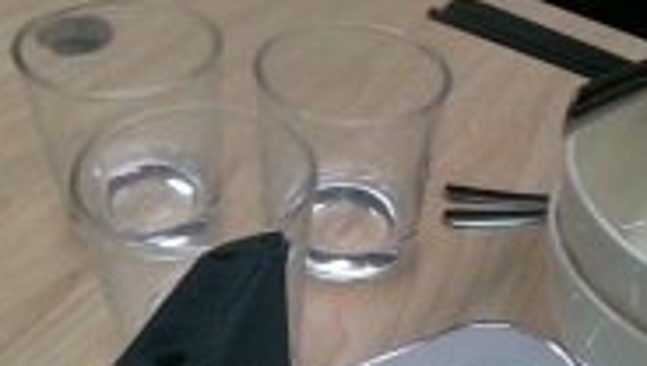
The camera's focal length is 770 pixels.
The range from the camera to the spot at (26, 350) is 288 millimetres.
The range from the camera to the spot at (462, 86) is 444 millimetres.
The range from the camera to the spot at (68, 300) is 306 millimetres.
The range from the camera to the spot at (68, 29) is 313 millimetres.
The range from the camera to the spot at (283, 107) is 269 millimetres.
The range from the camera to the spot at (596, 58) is 472 millimetres.
